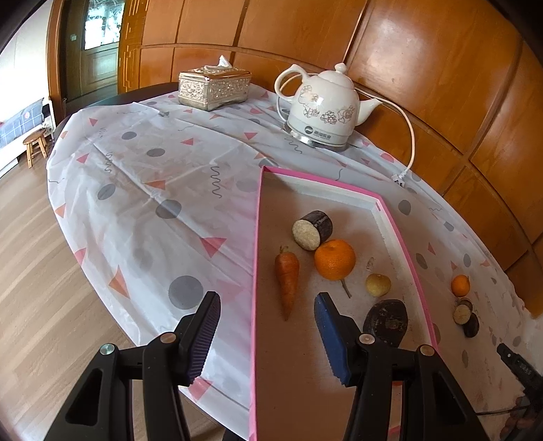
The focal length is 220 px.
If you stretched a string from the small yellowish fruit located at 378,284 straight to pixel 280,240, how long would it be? About 11.4 cm.
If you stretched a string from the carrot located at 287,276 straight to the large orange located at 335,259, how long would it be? About 4.6 cm.
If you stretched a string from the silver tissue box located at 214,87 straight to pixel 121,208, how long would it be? About 37.6 cm.
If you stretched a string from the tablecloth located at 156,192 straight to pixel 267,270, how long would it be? About 16.4 cm.
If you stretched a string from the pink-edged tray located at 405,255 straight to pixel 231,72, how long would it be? About 54.5 cm.
